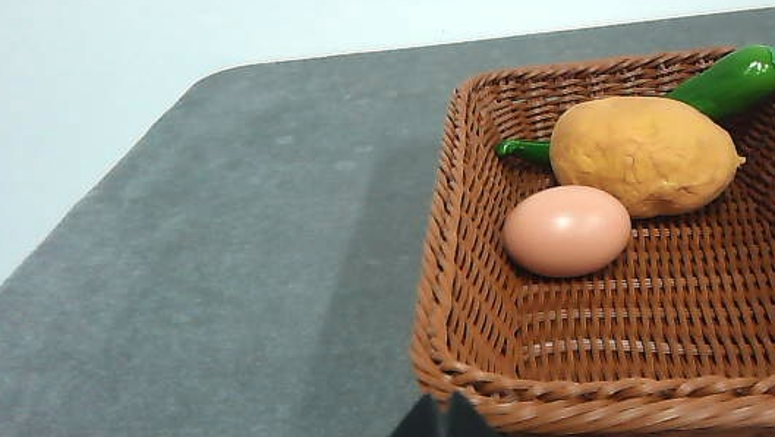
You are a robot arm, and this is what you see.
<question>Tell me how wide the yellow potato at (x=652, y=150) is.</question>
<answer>Roughly 2.4 in.</answer>
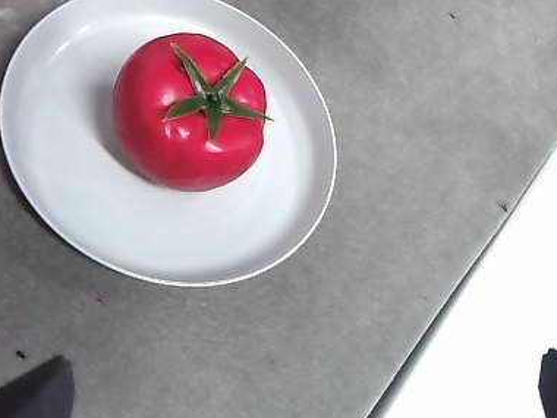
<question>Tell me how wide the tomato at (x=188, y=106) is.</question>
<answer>Roughly 3.0 in.</answer>
